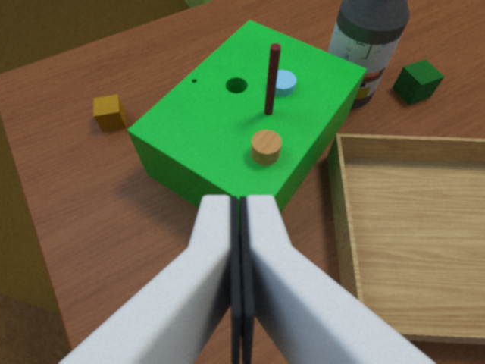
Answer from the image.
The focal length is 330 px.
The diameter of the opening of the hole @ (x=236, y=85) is 20 mm.
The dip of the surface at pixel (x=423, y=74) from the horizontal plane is 0 degrees.
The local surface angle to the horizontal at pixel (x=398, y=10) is 57 degrees.
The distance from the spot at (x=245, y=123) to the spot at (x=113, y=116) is 150 mm.
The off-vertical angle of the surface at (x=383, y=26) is 33 degrees.
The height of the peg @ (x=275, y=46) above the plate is 63 mm.
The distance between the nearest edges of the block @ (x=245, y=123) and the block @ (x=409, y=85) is 75 mm.
